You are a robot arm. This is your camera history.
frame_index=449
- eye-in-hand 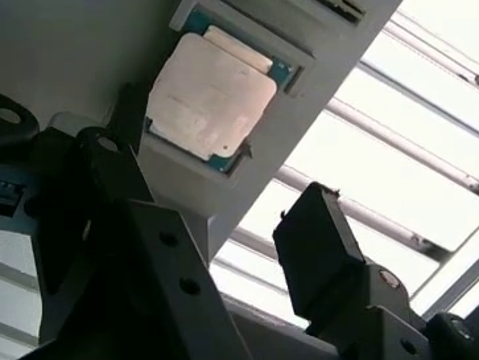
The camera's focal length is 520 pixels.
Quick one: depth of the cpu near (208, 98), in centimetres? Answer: 20.5 cm.
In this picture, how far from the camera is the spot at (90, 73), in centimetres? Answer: 21.2 cm.
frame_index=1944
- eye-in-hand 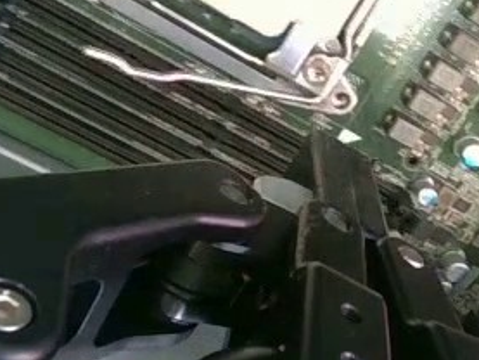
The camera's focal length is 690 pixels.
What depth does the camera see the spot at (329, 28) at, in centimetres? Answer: 20.0 cm.
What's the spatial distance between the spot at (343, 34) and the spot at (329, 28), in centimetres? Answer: 0.5 cm.
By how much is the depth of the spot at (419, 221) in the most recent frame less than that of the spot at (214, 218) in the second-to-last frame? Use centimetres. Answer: 3.5 cm.
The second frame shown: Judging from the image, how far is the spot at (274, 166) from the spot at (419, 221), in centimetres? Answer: 5.0 cm.
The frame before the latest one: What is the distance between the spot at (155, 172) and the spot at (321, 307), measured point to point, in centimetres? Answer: 12.7 cm.
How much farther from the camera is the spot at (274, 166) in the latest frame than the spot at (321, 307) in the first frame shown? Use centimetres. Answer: 9.7 cm.
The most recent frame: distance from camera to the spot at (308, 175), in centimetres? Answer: 14.6 cm.
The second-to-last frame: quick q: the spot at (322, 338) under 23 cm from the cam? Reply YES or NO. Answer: YES.
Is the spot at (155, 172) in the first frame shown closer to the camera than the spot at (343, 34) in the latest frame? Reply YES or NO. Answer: NO.
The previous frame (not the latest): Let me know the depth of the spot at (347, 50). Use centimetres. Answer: 21.6 cm.
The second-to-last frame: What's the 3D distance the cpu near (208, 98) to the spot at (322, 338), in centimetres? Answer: 11.7 cm.
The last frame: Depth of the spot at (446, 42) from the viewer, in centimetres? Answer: 20.4 cm.
